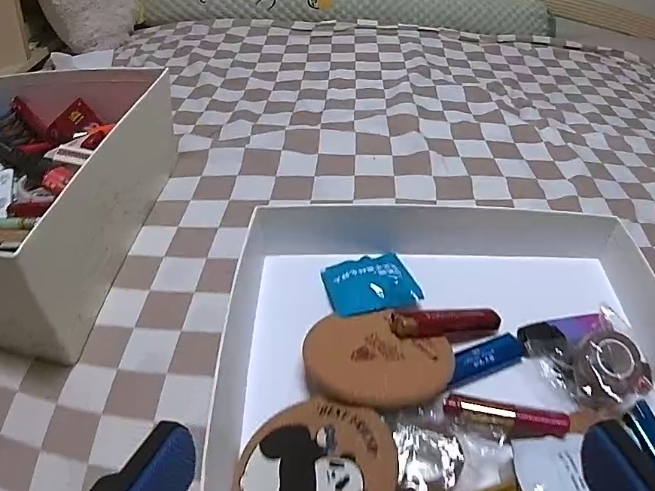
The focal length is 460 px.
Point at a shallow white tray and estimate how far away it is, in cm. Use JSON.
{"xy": [524, 264], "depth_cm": 38.9}
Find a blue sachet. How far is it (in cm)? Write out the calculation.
Pixel: (361, 285)
Edge pixels: (327, 291), (413, 277)
Apparent size = sqrt((413 - 327)^2 + (291 - 277)^2) = 87 px
Physical size ≈ 6.6 cm
Depth = focal length * physical size / apparent size = 460 * 6.6 / 87 = 34.9 cm
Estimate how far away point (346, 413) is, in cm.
25.7
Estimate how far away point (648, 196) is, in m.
0.484
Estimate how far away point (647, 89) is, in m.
0.737
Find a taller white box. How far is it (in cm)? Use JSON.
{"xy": [35, 298], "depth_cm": 22.7}
